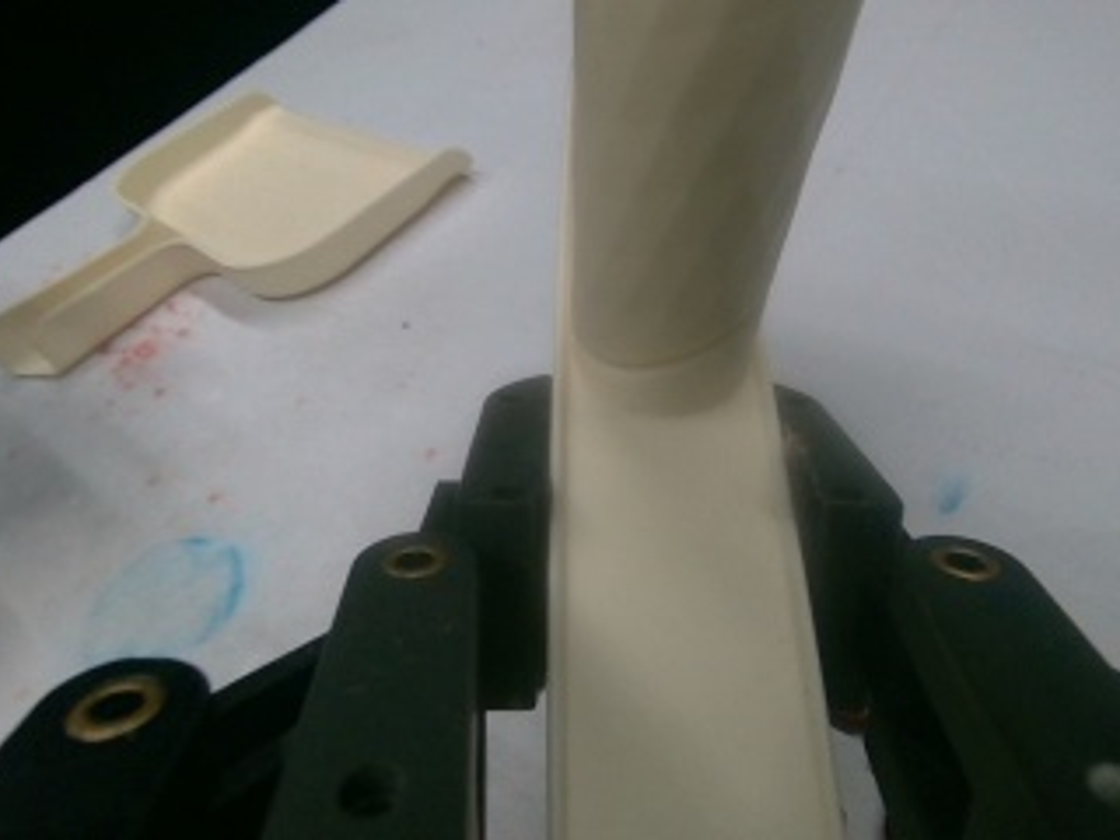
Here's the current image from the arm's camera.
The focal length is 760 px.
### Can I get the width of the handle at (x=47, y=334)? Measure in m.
The breadth of the handle at (x=47, y=334) is about 0.028 m.

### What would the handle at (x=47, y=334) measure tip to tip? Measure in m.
From one end to the other, the handle at (x=47, y=334) is roughly 0.086 m.

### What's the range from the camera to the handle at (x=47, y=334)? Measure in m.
The camera sees the handle at (x=47, y=334) at a depth of 0.292 m.

